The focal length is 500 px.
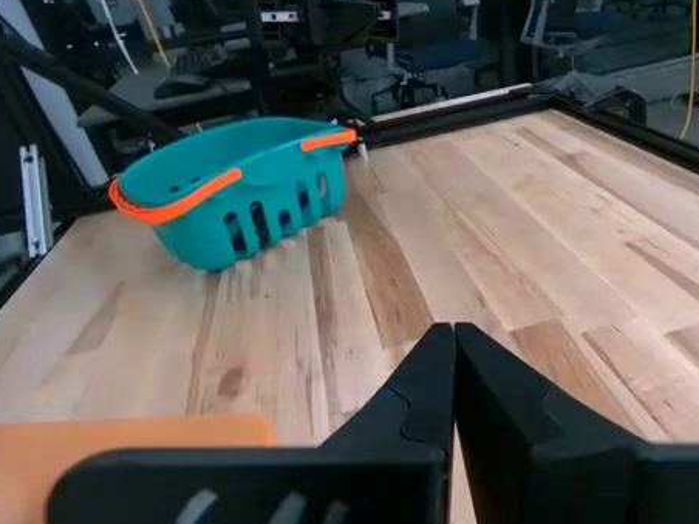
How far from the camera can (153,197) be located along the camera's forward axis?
55.7cm

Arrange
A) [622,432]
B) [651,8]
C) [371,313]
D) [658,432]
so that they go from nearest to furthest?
[622,432], [658,432], [371,313], [651,8]

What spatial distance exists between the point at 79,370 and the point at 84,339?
0.147 ft

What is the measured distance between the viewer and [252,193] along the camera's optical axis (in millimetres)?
487

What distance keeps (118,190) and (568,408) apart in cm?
53.0

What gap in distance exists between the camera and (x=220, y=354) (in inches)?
15.78

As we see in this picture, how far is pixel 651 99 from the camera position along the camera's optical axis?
3.055m

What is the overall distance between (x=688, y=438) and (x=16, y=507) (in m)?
0.355

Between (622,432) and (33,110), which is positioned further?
(33,110)

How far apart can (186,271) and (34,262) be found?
8.96 inches

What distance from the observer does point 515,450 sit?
6.2 cm

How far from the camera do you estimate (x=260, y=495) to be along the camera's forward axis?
36mm

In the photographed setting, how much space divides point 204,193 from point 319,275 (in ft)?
0.401

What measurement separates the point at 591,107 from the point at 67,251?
2.322ft

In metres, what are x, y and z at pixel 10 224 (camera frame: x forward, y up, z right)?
(0.747, 0.052, -0.466)

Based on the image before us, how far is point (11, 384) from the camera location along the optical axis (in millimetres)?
428

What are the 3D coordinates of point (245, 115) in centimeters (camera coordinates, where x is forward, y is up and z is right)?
(110.5, 31.6, -22.1)

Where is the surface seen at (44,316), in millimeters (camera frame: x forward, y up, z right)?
(513, -52, -289)

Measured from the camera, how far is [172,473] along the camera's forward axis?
1.42 inches

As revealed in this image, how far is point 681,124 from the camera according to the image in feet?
8.889

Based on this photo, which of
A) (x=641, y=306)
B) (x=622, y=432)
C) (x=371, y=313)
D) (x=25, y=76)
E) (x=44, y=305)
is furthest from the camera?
(x=25, y=76)

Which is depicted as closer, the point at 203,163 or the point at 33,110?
the point at 203,163

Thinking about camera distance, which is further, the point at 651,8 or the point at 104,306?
the point at 651,8
